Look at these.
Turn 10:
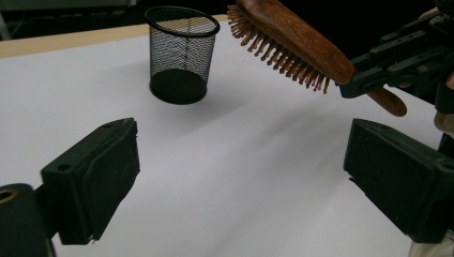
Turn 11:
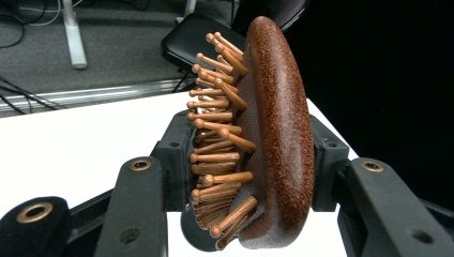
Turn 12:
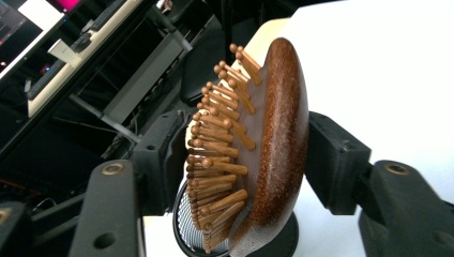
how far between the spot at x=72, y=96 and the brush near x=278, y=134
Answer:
approx. 157.5cm
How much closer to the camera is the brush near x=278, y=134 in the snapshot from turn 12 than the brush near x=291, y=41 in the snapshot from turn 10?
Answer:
13.5cm
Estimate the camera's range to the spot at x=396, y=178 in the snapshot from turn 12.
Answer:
approx. 6.7cm
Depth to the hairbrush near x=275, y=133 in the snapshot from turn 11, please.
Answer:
approx. 6.9cm
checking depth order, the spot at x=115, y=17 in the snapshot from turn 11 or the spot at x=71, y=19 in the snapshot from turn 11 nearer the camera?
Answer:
the spot at x=71, y=19 in the snapshot from turn 11
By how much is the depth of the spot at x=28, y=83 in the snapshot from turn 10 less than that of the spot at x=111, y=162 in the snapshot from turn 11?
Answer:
5.9cm
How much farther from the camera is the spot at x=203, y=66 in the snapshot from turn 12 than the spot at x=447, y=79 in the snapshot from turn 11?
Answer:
27.1cm
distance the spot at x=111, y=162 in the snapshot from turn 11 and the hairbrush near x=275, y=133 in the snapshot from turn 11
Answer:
approx. 34.2cm
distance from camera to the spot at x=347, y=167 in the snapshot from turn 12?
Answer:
approx. 7.7cm
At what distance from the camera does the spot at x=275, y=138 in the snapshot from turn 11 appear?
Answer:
approx. 6.9cm
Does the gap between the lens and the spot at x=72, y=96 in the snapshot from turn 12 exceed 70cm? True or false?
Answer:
true
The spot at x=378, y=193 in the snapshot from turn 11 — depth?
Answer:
approx. 6.3cm
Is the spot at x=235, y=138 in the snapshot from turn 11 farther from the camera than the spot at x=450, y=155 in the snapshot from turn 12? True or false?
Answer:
false
